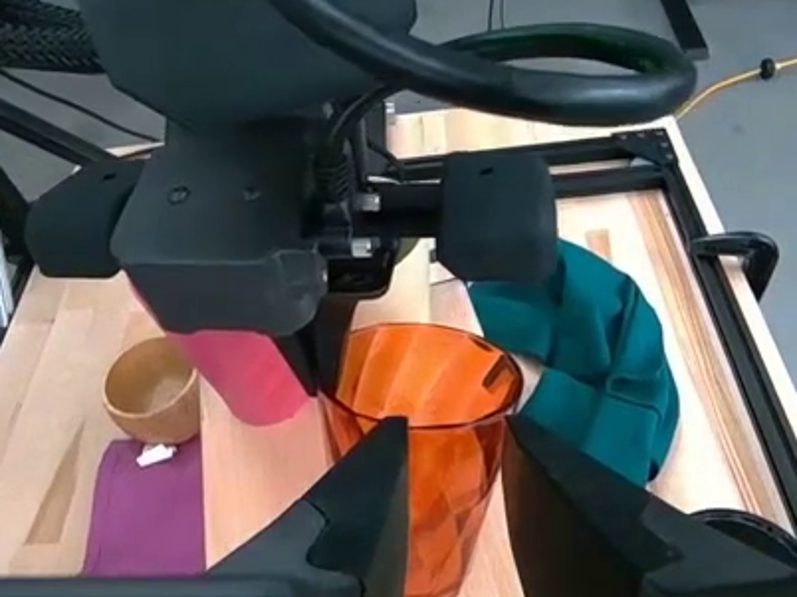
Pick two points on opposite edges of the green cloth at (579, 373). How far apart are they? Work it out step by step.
Actual size ≈ 12.8 cm
Edges: (532, 396), (661, 334)
Size in pixels = √((661 − 532)² + (396 − 334)²) = 143 px
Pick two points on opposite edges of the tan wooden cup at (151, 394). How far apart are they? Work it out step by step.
Actual size ≈ 9.3 cm
Edges: (151, 340), (151, 441)
Size in pixels = 441 − 340 = 101 px
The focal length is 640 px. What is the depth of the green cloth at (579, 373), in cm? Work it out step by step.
Distance = focal length × actual size / size in pixels = 640 × 12.8 / 143 = 57.3 cm
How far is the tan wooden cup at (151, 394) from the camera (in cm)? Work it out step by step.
Distance = focal length × actual size / size in pixels = 640 × 9.3 / 101 = 58.9 cm
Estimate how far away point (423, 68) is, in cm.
10.2
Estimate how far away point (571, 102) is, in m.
0.104
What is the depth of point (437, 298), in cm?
45.3
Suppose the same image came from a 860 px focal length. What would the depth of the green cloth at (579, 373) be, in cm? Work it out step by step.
Distance = focal length × actual size / size in pixels = 860 × 12.8 / 143 = 77.0 cm
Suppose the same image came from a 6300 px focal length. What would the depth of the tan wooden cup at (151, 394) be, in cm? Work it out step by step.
Distance = focal length × actual size / size in pixels = 6300 × 9.3 / 101 = 580.1 cm
